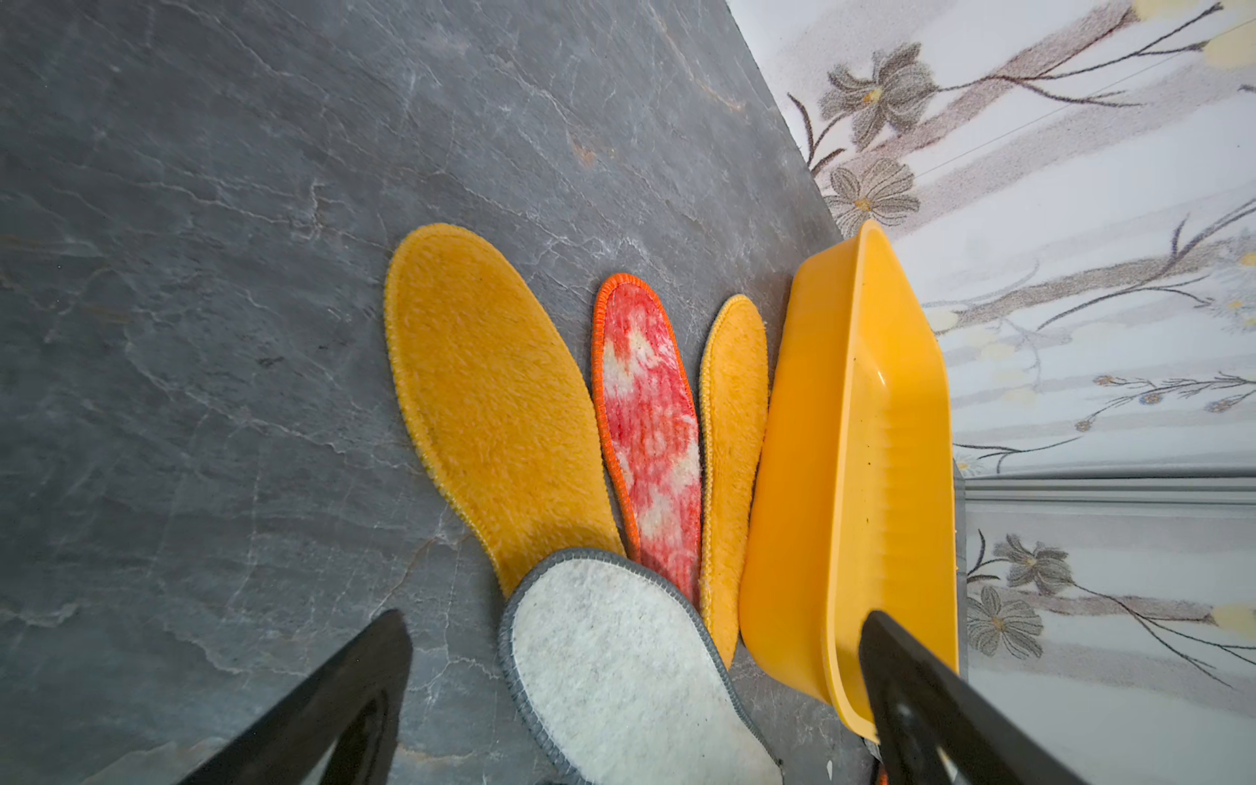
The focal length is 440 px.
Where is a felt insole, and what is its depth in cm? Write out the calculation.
Pixel: (494, 401)
Endpoints: (409, 432), (578, 368)
Size in the image = sqrt((578 - 409)**2 + (432 - 368)**2) = 181 px
Real size ~ 7.7 cm
Depth = focal length * real size / size in the image = 440 * 7.7 / 181 = 18.7 cm
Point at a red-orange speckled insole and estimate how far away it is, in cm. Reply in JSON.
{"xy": [647, 418], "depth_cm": 24.0}
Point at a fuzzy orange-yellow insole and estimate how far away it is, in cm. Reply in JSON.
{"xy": [734, 358], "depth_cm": 30.7}
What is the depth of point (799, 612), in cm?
24.1
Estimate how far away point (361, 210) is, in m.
0.161
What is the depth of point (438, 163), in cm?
18.4
